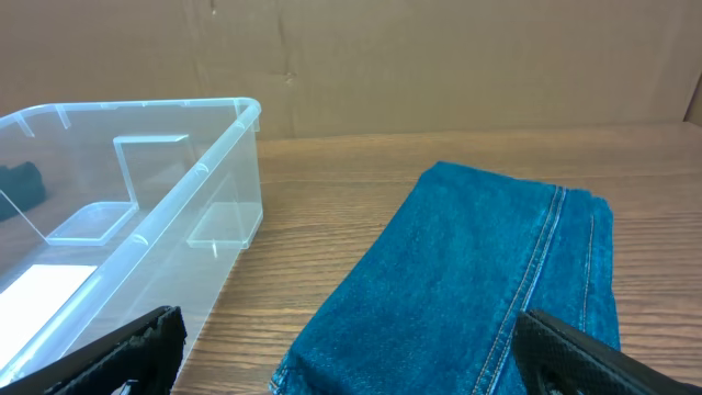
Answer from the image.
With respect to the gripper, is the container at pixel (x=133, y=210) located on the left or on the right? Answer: left
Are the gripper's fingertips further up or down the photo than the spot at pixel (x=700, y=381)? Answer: up
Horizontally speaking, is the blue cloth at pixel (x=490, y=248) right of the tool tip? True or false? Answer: true
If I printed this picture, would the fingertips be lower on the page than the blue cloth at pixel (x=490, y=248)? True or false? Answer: true
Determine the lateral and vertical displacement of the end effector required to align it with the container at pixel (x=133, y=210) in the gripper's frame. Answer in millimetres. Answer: 273mm to the left and 130mm down
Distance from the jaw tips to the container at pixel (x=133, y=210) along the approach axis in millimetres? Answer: approx. 325mm
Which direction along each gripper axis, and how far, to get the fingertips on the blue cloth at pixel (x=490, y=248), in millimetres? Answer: 116mm to the right, 89mm down and 177mm forward
